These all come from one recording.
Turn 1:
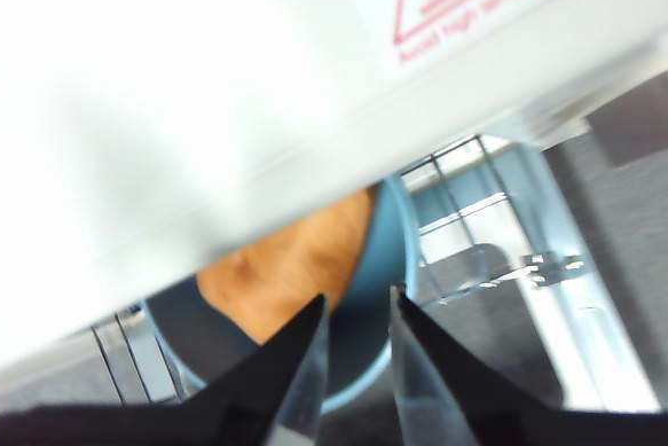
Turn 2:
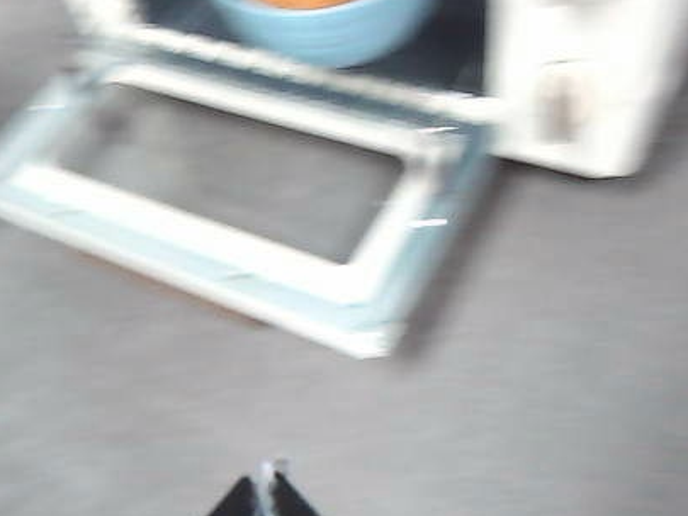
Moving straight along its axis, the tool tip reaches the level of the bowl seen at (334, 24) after 0.28 m.
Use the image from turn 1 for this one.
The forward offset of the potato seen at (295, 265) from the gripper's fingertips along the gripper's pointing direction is 0.04 m.
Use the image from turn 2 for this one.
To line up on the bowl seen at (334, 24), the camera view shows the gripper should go up.
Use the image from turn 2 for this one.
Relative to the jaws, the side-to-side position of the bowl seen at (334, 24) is 0.03 m to the right.
